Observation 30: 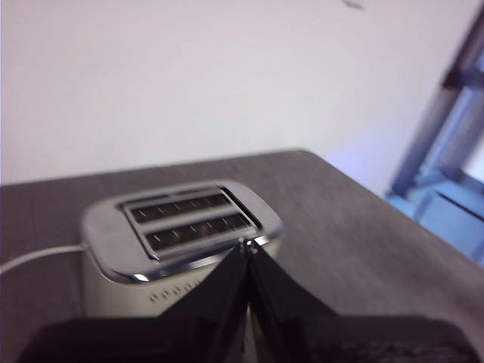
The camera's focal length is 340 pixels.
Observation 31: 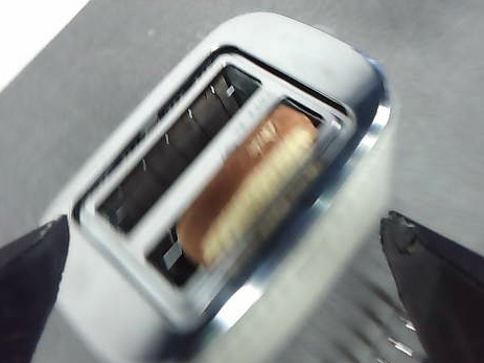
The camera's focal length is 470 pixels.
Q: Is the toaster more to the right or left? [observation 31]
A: right
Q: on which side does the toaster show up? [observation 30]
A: left
